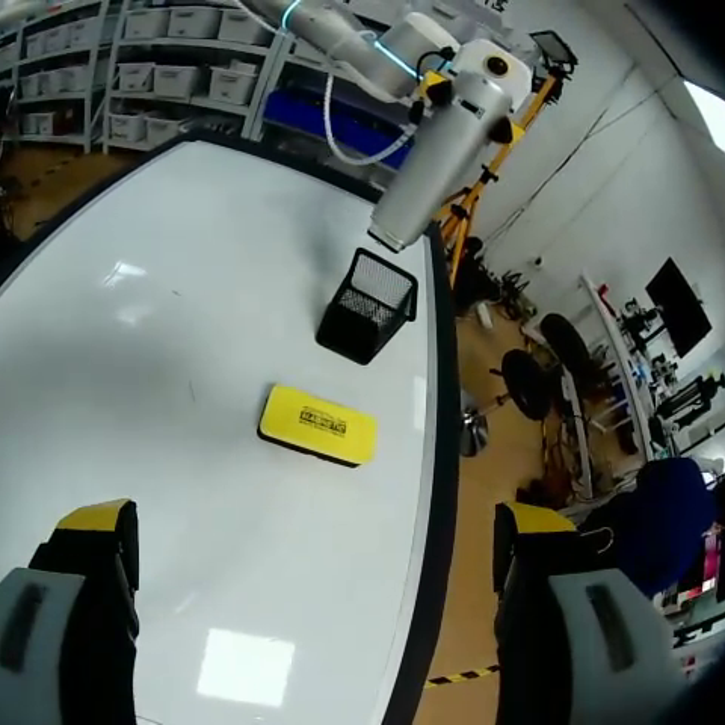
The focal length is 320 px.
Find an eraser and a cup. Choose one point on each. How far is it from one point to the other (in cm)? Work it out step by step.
Eraser: pixel (319, 425), depth ≈ 29.1 cm
Cup: pixel (369, 307), depth ≈ 30.5 cm
Offset in the image plane ≈ 12.2 cm
Depth offset = 30.5 - 29.1 = 1.4 cm
Total distance = √(offset in the image plane² + depth offset²) = √(12.2² + 1.4²) = 12.3 cm
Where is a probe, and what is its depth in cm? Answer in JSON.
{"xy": [417, 188], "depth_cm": 22.5}
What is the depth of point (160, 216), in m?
0.39
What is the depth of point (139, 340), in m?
0.29
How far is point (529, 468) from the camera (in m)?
1.53
